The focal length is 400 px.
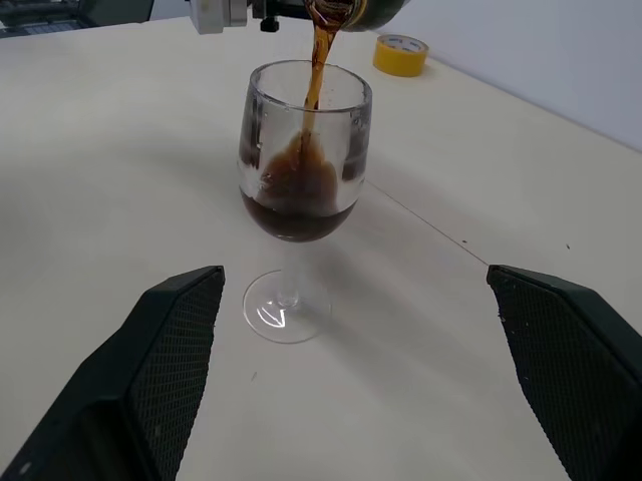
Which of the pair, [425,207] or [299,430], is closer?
[299,430]

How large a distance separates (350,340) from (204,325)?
0.650ft

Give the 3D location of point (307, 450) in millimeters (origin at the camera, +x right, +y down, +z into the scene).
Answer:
(-4, 115, 216)

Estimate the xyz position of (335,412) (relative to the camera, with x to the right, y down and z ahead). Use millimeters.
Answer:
(12, 102, 234)

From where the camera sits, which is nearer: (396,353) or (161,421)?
(161,421)

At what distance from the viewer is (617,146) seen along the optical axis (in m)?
0.564

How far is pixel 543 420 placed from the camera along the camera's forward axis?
0.079 metres

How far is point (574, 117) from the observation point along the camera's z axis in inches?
25.08

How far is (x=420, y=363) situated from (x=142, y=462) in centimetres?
23.3

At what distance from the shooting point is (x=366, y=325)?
28.4 cm

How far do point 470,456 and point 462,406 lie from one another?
1.18 inches

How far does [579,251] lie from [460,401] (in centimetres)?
22.8

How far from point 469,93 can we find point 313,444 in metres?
0.605

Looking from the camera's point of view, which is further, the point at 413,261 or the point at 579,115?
the point at 579,115

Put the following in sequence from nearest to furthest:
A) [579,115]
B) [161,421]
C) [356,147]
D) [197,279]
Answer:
[161,421]
[197,279]
[356,147]
[579,115]

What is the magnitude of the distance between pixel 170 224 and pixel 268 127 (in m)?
0.183

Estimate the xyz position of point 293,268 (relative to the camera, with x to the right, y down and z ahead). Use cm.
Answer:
(-1.7, 2.2, 31.5)

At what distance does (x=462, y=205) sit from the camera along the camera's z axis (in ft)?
1.341

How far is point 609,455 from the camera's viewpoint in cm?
6.2

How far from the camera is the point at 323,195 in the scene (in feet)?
0.661

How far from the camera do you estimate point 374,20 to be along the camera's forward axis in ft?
0.563

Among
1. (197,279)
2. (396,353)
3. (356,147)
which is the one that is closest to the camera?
(197,279)

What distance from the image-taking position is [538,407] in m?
0.081
